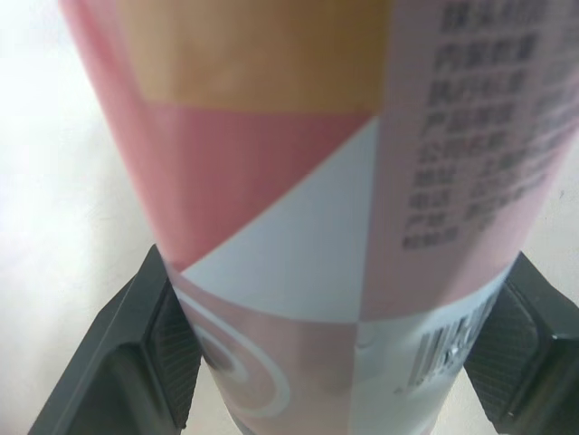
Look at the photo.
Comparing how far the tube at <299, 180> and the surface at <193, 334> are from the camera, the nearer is the tube at <299, 180>.
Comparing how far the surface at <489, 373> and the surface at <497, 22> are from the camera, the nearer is the surface at <497, 22>.
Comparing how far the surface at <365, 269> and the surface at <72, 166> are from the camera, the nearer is the surface at <365, 269>.
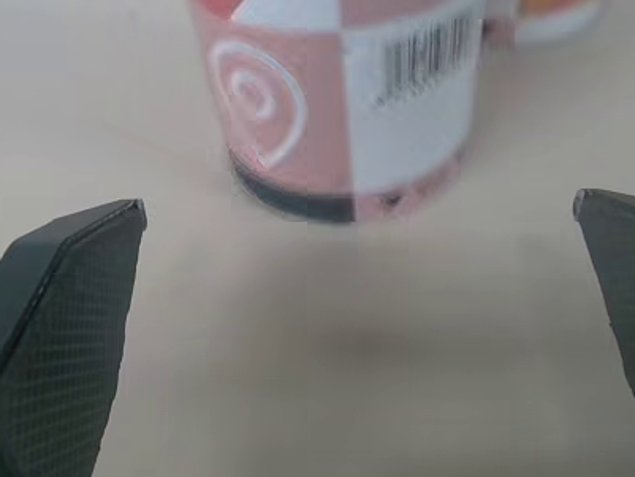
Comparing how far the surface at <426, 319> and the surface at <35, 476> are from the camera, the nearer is the surface at <35, 476>.
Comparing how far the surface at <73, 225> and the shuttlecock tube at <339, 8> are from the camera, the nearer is the surface at <73, 225>.
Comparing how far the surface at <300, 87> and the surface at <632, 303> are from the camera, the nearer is the surface at <632, 303>.
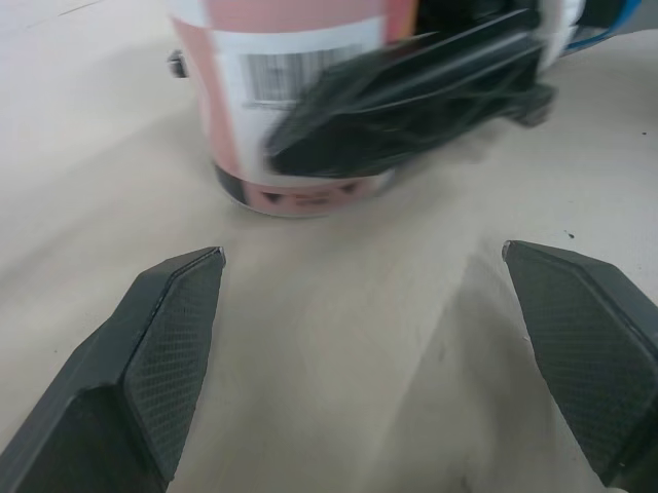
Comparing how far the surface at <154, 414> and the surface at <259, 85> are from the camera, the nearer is the surface at <154, 414>.
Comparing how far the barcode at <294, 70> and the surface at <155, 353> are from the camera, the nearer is the surface at <155, 353>.
